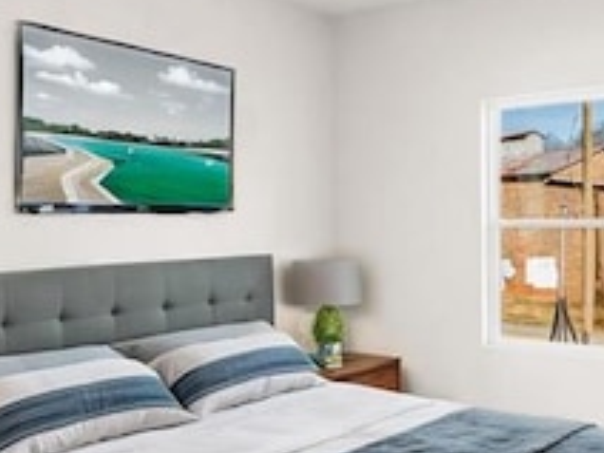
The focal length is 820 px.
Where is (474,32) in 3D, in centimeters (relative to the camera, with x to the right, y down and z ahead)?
(103, -113, 476)

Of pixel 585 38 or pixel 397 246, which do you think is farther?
pixel 397 246

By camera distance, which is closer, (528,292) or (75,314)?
(75,314)

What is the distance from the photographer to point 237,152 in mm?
4772

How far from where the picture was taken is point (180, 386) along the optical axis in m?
3.57

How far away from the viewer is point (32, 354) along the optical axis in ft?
11.4

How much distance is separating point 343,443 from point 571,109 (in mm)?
2515

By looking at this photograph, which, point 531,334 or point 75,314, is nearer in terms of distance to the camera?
point 75,314

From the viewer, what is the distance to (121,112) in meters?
4.12

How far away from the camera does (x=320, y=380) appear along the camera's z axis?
4.02 metres

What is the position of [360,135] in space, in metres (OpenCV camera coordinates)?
(0.40, -0.58, 5.29)

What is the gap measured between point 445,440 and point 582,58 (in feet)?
7.94

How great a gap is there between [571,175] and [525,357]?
1072mm

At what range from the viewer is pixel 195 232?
452cm

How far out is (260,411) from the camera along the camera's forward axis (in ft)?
11.4

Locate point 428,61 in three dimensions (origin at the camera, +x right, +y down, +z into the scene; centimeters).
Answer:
(79, -100, 495)

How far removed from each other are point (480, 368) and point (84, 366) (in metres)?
2.40

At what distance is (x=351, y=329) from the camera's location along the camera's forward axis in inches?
210

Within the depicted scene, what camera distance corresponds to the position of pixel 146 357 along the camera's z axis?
3.78 m

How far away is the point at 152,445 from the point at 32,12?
79.6 inches

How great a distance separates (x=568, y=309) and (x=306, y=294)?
5.05 ft
